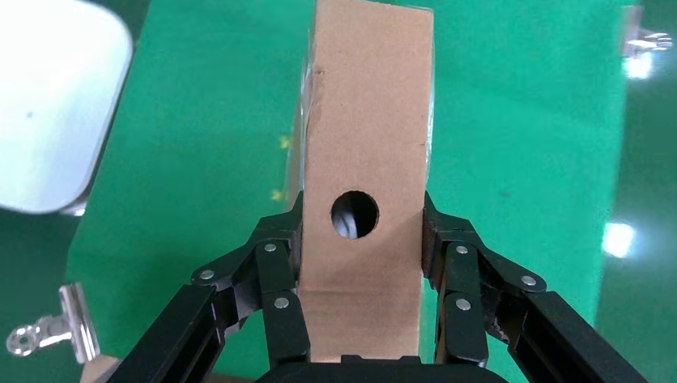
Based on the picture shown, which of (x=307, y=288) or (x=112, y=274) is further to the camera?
(x=112, y=274)

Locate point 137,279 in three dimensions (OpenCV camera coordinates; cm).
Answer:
(-20.9, 9.2, 36.6)

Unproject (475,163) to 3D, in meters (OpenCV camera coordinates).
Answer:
(0.163, -0.034, 0.417)

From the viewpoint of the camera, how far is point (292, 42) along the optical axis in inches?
16.21

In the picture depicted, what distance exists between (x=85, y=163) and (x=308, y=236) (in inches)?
14.55

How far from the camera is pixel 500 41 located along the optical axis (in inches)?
17.20

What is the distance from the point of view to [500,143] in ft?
1.379

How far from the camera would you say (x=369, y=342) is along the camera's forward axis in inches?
5.49

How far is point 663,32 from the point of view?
0.456 meters

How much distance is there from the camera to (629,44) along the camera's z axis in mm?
451

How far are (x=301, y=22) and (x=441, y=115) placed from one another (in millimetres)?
198

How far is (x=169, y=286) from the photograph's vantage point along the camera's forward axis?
36.6 centimetres

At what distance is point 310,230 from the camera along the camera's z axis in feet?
0.457

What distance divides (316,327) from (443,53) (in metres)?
0.391

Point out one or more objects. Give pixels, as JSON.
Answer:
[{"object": "box", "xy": [364, 119]}]
